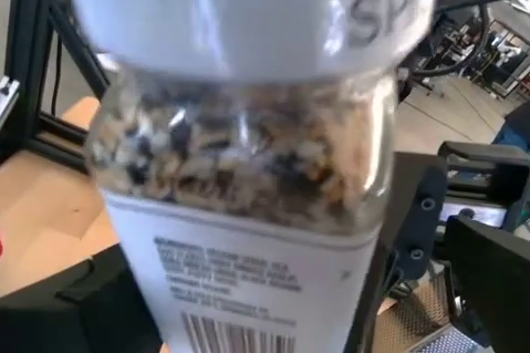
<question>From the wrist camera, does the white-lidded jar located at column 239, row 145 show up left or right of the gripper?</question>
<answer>Left</answer>
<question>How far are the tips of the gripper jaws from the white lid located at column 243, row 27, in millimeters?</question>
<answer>78 mm</answer>
